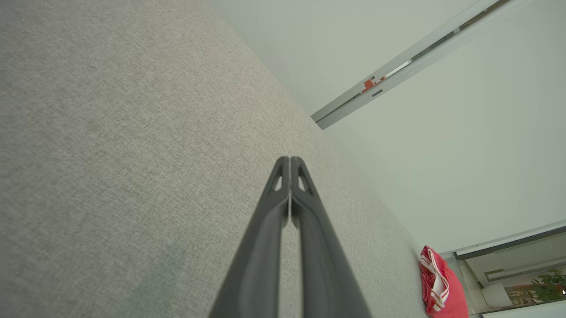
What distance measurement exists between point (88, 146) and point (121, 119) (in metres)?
0.032

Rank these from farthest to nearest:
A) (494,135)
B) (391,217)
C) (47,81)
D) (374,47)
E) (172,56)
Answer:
(494,135), (374,47), (391,217), (172,56), (47,81)

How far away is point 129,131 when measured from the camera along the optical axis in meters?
0.163

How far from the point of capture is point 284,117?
35.4 centimetres

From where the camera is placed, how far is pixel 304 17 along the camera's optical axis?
2.060ft

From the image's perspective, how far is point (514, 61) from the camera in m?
0.588

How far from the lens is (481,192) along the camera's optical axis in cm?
86.8

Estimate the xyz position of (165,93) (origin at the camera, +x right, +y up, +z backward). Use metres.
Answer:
(-0.111, 0.054, -0.202)

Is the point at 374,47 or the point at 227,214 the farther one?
the point at 374,47

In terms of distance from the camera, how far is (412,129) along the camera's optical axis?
2.510 ft

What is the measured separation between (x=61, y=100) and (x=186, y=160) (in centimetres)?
9.2

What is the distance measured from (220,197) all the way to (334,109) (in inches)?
26.05

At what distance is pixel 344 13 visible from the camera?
0.604 metres

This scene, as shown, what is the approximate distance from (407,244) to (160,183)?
601 millimetres

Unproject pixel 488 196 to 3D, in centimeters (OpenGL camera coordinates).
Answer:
(87.0, -19.5, -87.2)

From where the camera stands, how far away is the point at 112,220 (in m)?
0.133

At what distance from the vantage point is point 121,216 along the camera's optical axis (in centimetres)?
13.7

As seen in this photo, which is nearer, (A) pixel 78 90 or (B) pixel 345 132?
(A) pixel 78 90

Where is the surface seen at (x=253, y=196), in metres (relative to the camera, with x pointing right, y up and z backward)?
(-0.030, -0.047, -0.222)

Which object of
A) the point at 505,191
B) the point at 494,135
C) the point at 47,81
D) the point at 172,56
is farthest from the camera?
the point at 505,191

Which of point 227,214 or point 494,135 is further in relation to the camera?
point 494,135

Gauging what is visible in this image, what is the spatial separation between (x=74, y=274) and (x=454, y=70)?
0.882 meters

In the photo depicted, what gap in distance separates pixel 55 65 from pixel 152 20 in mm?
129
